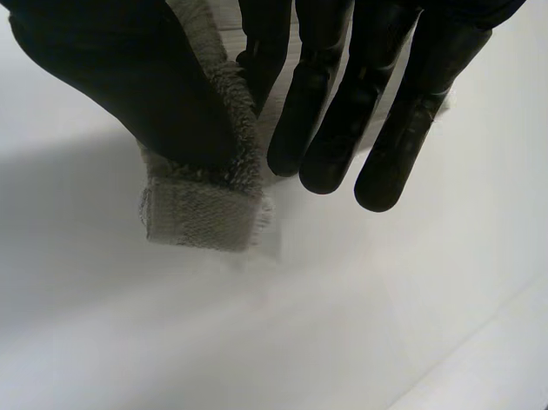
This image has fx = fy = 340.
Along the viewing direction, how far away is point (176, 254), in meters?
0.195

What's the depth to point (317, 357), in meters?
0.235

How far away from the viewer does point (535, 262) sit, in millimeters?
384

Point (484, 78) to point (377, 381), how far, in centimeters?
34.9

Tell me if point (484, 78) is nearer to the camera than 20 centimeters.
No

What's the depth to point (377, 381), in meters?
0.257

